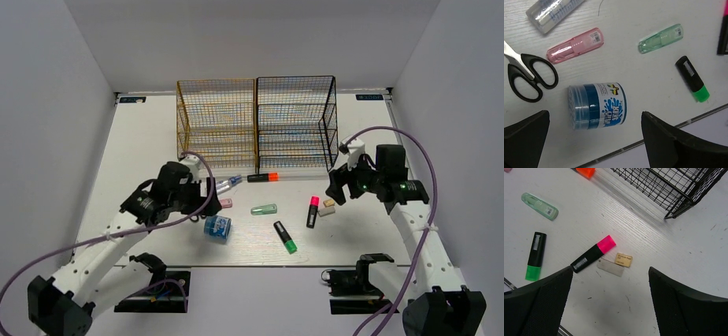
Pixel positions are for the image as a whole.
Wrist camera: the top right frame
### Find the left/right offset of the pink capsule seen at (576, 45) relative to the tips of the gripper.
Left 2.9 cm

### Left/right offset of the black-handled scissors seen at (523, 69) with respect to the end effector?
Left 10.0 cm

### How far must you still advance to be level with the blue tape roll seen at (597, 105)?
~4.2 cm

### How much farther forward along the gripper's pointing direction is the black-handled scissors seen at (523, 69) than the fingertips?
~8.8 cm

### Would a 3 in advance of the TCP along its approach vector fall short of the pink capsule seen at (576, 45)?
Yes

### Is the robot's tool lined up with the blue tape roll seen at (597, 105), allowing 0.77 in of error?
No

